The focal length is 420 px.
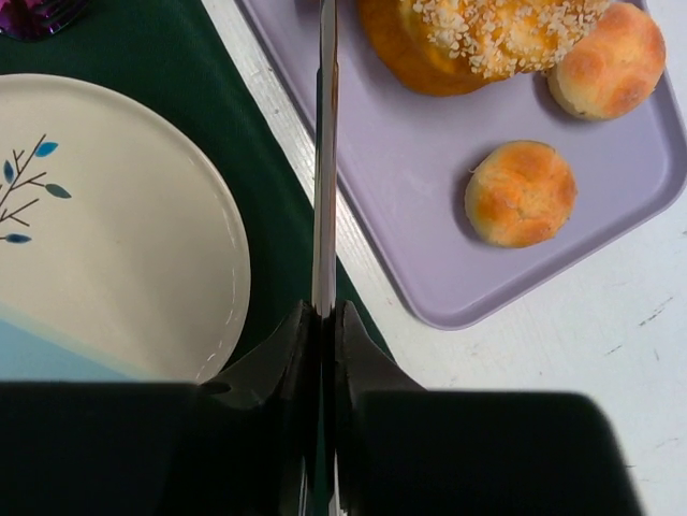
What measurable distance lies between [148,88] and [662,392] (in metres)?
0.431

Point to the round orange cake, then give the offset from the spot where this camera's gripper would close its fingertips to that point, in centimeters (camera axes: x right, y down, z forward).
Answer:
[494,32], offset (7.2, -11.8, 3.2)

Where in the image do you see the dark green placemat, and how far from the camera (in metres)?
(263, 188), 0.250 metres

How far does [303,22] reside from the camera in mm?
244

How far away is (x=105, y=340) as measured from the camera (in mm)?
251

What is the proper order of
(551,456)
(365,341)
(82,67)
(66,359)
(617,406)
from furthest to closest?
(617,406) > (66,359) > (82,67) > (365,341) > (551,456)

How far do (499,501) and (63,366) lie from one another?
0.943ft

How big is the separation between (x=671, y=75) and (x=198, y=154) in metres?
0.316

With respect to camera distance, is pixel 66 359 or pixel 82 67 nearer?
pixel 82 67

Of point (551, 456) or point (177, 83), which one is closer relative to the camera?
point (551, 456)

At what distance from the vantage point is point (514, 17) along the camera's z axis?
183mm

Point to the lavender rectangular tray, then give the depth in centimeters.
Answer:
(451,258), 28.5 centimeters

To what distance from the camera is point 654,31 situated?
0.787 feet

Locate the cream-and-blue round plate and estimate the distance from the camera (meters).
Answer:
[129,237], 0.242 meters

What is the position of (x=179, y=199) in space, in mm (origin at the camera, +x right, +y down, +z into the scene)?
(-94, -37, 241)

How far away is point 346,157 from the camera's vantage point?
261mm

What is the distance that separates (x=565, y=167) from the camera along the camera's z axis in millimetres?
250

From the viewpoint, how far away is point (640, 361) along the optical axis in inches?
12.86

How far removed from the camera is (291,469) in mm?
82

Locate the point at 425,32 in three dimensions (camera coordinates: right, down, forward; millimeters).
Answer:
(36, -101, 182)

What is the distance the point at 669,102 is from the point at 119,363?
39.6 centimetres
